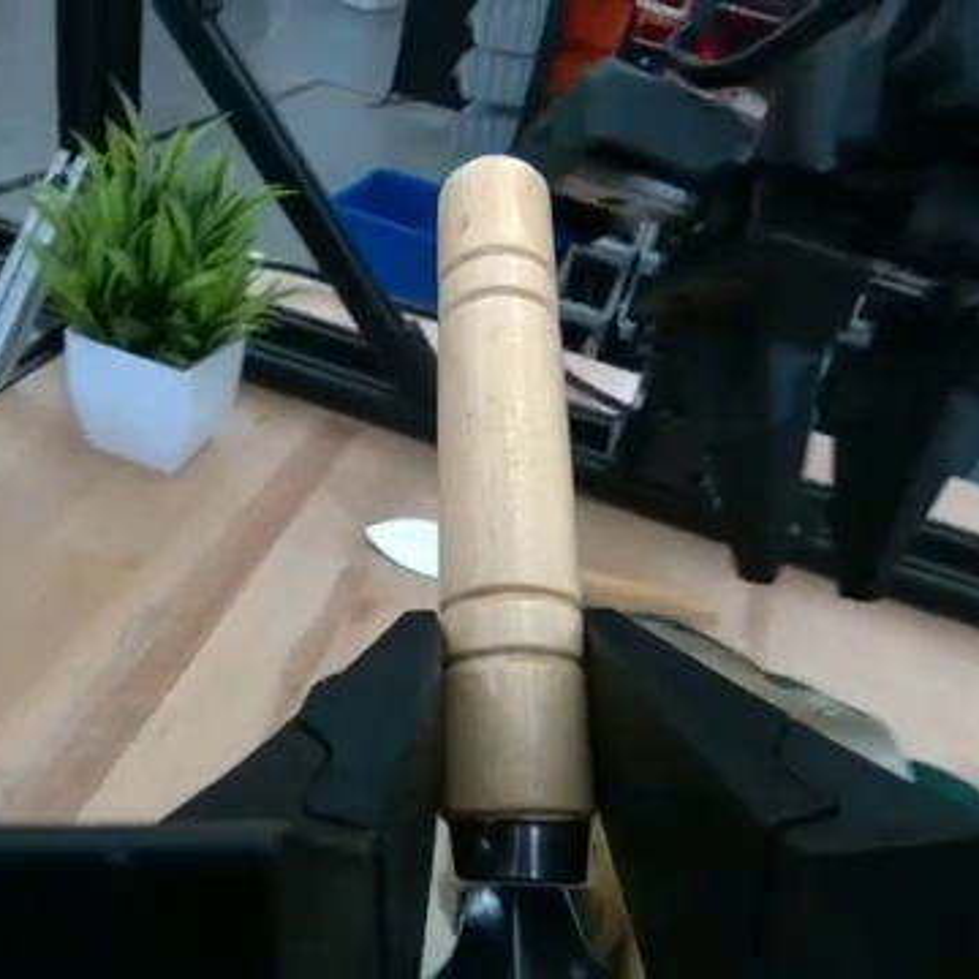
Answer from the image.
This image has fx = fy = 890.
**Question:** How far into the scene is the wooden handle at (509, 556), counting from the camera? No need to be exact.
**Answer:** roughly 4 inches

